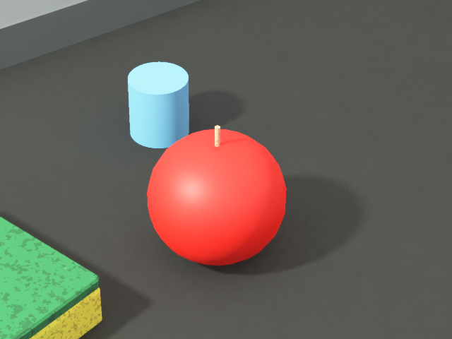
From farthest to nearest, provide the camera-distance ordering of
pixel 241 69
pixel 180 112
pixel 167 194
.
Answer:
pixel 241 69, pixel 180 112, pixel 167 194

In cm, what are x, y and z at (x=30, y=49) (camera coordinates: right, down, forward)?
(-11.8, -7.3, 71.5)

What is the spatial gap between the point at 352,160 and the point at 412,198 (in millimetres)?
43

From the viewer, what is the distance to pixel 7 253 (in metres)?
0.53

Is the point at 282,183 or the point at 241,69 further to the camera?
the point at 241,69

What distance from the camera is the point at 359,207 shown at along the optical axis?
1.989 ft

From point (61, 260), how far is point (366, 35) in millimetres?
298

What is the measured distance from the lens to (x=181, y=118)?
642 mm

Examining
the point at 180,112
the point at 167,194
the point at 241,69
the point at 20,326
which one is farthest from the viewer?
the point at 241,69

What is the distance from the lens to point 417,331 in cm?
53.5

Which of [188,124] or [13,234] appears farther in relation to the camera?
[188,124]

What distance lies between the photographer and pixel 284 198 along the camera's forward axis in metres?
0.55

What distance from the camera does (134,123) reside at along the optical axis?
25.35 inches

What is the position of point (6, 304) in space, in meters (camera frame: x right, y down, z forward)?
(-0.094, 0.058, 0.507)

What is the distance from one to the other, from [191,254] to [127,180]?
9.1 centimetres

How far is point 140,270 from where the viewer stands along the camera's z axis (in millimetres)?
566

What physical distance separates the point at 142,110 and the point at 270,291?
135 mm

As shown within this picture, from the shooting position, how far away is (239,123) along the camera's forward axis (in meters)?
0.67

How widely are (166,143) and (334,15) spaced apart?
7.10 inches

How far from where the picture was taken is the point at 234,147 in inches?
21.43

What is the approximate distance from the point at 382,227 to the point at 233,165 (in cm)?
10.0

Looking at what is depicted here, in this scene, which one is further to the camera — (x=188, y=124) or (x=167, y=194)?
(x=188, y=124)

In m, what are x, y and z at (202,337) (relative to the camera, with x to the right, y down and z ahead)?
(-0.011, 0.075, 0.530)
